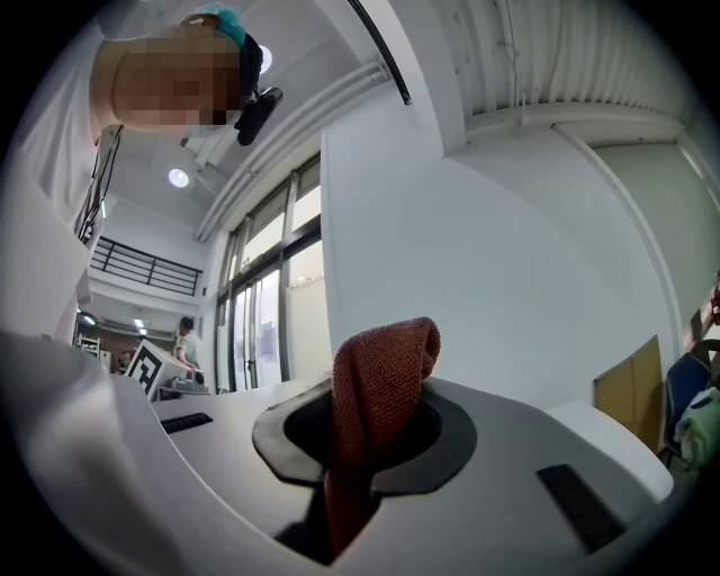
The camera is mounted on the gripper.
1. Find the depth of the spot at pixel (240,363).
About 2.17 meters from the camera.
2. Measure how far the cloth at (377,387) and the spot at pixel (341,251) are from each other.
About 1.24 meters, straight-line.
3. Need depth of the cloth at (377,387) from the camera.
About 0.06 meters.
4. does the camera sit more than 2 meters from the spot at pixel (407,280)
no
